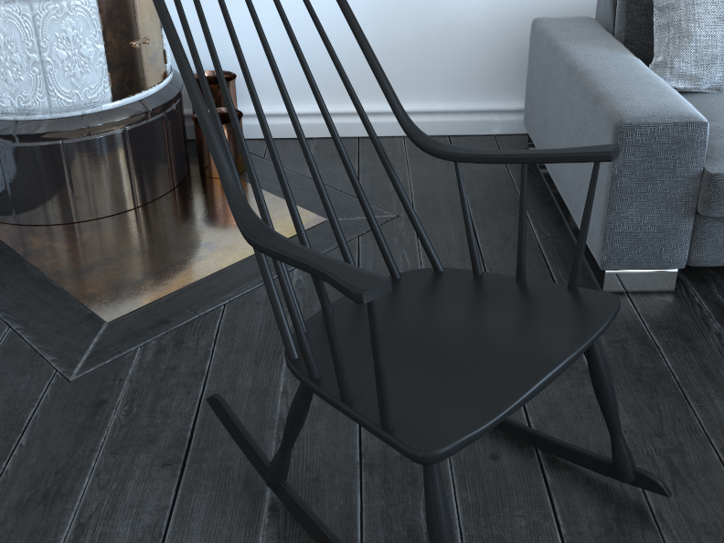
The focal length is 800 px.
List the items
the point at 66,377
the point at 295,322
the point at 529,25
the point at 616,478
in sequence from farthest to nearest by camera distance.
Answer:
the point at 529,25 → the point at 66,377 → the point at 616,478 → the point at 295,322

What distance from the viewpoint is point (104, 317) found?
2041 millimetres

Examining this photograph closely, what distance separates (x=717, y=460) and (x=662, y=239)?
598 mm

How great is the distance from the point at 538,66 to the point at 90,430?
5.81 ft

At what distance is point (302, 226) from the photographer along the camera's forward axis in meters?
1.45

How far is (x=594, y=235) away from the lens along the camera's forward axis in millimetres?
2059

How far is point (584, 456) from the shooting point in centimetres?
155

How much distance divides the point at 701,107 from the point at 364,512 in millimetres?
1448

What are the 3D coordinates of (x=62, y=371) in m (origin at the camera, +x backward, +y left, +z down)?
(-1.87, 0.68, 0.22)

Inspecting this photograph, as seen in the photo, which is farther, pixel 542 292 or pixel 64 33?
pixel 64 33

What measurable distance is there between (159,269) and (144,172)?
1.47ft

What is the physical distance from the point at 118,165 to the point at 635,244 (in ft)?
4.99

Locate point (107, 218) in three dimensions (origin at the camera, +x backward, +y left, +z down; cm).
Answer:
(-250, 79, -16)

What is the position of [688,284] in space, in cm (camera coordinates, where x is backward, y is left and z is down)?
(-213, -86, 3)

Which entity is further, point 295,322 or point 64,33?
point 64,33

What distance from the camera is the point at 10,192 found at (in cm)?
242

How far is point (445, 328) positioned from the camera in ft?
4.44

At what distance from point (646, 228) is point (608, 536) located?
32.2 inches

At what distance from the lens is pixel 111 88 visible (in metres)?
2.37

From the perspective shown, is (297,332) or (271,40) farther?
(271,40)

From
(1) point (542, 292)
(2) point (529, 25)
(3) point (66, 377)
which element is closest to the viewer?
(1) point (542, 292)

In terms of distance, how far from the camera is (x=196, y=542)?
1459mm

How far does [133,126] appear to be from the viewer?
2441 mm
